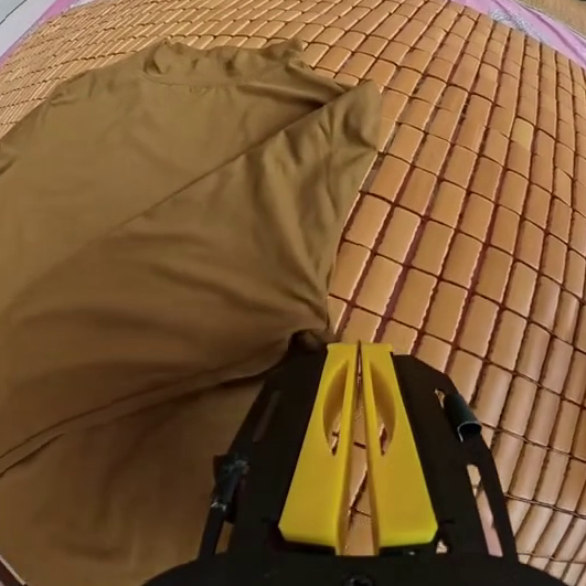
What's the depth of pixel (520, 522) in this frame? Use millimeters. A rough figure will do.

133 millimetres

Report the depth value at pixel (217, 301). Use millimeters. A rough figure will do.

208 millimetres

Need depth of pixel (503, 398) from the camera. Use millimeters. A rough figure will do.

162 millimetres

I want to know how far pixel (563, 184) is from the camera. Use millimeters. A rough figure will do.

202 millimetres

What is the depth value of pixel (298, 270)? Use millimeters. A rough figure will do.

207 millimetres

I want to know how far pixel (326, 71) is from the camera. Use millimeters. A rough figure will do.

261 millimetres

